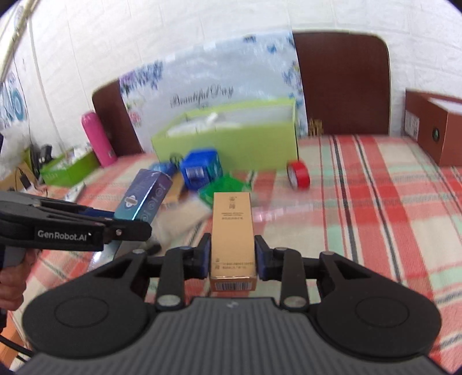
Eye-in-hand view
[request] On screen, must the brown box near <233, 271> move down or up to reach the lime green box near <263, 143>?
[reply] up
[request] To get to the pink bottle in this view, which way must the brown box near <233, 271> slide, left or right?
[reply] left
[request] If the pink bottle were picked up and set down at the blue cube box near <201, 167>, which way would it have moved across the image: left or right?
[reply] right
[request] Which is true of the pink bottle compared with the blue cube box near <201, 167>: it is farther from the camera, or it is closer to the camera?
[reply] farther
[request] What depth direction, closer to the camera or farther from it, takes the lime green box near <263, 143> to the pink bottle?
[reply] farther
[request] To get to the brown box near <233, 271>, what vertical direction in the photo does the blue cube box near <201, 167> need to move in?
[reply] down
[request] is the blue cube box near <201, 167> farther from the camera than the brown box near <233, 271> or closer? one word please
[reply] farther
